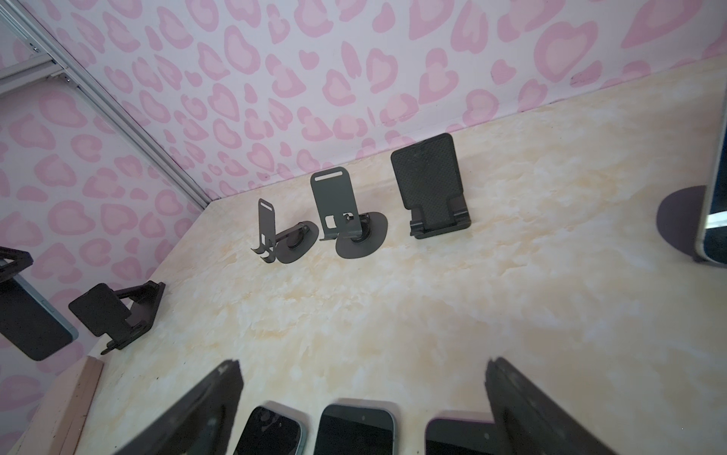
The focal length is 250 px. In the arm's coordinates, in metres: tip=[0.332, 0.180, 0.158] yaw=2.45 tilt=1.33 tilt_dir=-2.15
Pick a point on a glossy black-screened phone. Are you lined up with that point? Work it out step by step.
Glossy black-screened phone: at (453, 436)
Where the gripper would land, going straight down: (443, 447)
Gap right in the picture ≈ 0.008 m
Gap up in the picture ≈ 0.006 m
Picture right, in the arm's axes = (cos(yaw), sin(yaw)) = (cos(2.45), sin(2.45)) = (-0.770, 0.638)
Picture up, in the arm's axes = (-sin(yaw), cos(yaw)) = (-0.638, -0.770)
Move = gap right × picture right + gap up × picture up = 0.008 × (-0.770, 0.638) + 0.006 × (-0.638, -0.770) = (-0.010, 0.000) m
Target = tip + move = (0.332, 0.180) + (-0.010, 0.000) = (0.322, 0.180) m
Length of the move = √((-0.010)² + 0.000²) = 0.010 m
Lined up (within 0.02 m)? 0.010 < 0.02, so yes
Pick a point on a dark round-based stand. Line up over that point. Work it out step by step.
Dark round-based stand: at (352, 248)
Where the gripper would land, going straight down: (443, 447)
Gap right in the picture ≈ -0.078 m
Gap up in the picture ≈ 0.218 m
Picture right, in the arm's axes = (cos(yaw), sin(yaw)) = (cos(2.45), sin(2.45)) = (-0.770, 0.638)
Picture up, in the arm's axes = (-sin(yaw), cos(yaw)) = (-0.638, -0.770)
Move = gap right × picture right + gap up × picture up = -0.078 × (-0.770, 0.638) + 0.218 × (-0.638, -0.770) = (-0.079, -0.218) m
Target = tip + move = (0.332, 0.180) + (-0.079, -0.218) = (0.253, -0.038) m
Length of the move = √((-0.079)² + (-0.218)²) = 0.232 m
Lined up before the move (within 0.02 m)? 0.232 ≥ 0.02, so no
